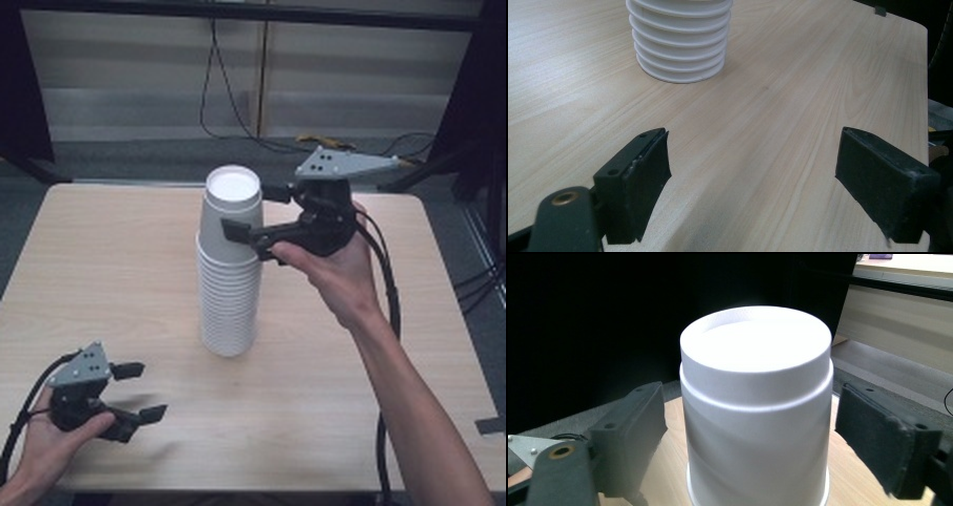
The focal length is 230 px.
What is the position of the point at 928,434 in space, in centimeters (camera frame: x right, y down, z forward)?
(5.6, 1.5, 6.3)

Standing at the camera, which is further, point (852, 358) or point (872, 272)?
point (852, 358)

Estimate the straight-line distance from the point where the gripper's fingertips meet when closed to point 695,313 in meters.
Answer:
1.104

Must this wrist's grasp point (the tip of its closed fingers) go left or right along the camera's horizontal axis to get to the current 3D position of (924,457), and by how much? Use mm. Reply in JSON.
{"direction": "right", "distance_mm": 47}

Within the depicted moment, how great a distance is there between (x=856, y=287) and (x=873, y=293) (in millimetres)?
126

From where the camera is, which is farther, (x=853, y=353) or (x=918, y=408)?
(x=853, y=353)

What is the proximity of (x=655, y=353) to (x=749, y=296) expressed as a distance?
0.577m

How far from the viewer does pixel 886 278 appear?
1.306 metres

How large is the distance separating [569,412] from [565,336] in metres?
0.454

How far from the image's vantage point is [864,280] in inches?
44.64

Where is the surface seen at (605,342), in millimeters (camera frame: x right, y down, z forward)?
(-584, -179, 1073)

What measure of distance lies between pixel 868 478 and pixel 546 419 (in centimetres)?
146.9

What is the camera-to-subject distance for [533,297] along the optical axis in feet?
2.889

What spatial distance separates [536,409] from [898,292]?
1.847m

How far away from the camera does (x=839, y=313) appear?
1.530m

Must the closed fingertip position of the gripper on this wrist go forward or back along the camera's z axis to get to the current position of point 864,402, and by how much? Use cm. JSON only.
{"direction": "back", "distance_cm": 3.0}

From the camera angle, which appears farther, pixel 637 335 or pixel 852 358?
pixel 852 358

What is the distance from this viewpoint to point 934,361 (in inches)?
52.60

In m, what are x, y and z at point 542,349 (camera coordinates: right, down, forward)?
(-0.816, -0.137, 0.984)

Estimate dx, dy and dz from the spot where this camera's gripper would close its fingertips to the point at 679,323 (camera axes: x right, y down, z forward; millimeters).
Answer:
(-260, -294, 1035)

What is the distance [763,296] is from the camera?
1223 millimetres

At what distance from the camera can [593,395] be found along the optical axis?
120.8cm

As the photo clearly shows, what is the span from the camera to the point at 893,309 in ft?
4.666

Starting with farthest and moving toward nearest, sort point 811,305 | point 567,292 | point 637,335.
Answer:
point 811,305 → point 637,335 → point 567,292

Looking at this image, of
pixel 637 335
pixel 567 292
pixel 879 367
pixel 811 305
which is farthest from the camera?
pixel 879 367

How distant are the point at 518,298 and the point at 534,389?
0.431 metres

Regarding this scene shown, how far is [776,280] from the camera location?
47.02 inches
